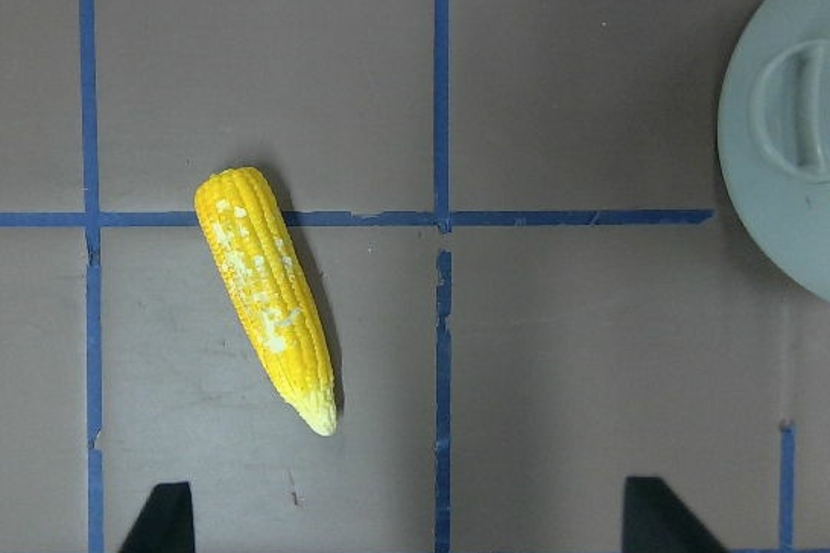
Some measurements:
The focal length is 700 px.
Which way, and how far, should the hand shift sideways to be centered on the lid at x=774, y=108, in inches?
8.7in right.
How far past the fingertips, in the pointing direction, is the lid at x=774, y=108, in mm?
243mm.
